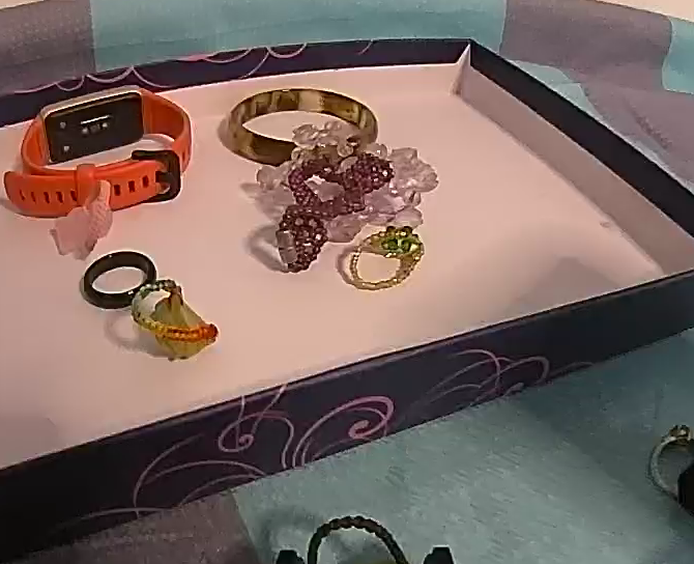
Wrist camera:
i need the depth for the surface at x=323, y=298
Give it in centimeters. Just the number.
18.7
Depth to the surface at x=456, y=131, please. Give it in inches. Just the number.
11.3
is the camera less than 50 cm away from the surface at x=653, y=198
yes
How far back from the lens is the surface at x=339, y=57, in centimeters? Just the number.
28.5
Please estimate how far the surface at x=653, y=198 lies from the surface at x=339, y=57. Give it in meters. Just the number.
0.151
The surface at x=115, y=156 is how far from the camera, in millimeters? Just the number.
242
